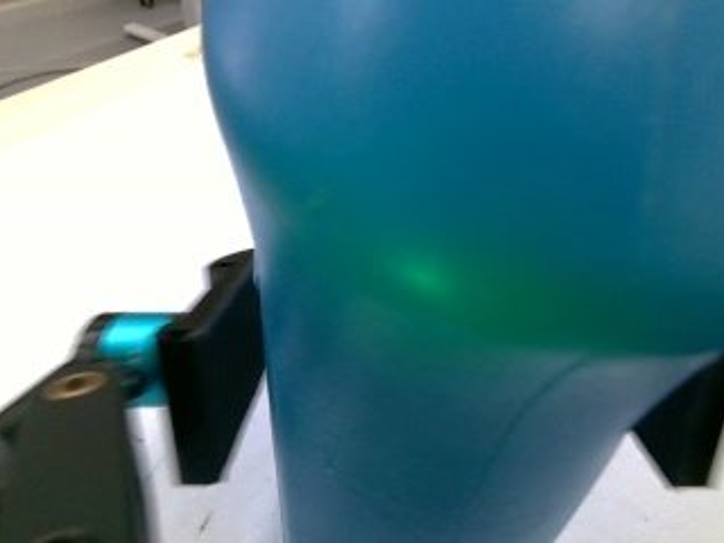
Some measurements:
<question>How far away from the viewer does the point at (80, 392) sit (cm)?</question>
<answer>6.7 cm</answer>
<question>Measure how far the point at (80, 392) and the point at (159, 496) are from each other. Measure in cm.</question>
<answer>11.2 cm</answer>
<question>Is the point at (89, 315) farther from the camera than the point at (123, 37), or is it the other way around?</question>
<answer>The point at (123, 37)</answer>
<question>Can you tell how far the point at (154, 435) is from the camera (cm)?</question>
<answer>17.6 cm</answer>
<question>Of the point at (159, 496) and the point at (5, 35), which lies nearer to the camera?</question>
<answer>The point at (159, 496)</answer>
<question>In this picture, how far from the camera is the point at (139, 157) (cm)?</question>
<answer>29.5 cm</answer>
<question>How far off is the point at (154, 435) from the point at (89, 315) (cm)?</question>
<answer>6.6 cm</answer>
